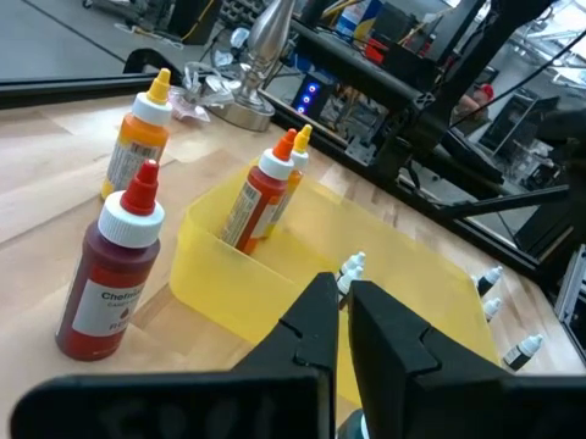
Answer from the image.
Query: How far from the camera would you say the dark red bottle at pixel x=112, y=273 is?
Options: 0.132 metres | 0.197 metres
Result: 0.197 metres
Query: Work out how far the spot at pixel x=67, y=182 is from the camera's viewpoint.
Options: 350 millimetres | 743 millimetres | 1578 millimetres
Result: 350 millimetres
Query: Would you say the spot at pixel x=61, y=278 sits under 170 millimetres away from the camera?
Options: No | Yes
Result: No
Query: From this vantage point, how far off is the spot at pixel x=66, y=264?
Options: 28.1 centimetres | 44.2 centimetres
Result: 28.1 centimetres
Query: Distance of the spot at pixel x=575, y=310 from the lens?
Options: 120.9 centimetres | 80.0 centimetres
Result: 80.0 centimetres
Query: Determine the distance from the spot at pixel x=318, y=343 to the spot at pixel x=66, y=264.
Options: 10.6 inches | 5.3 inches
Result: 10.6 inches
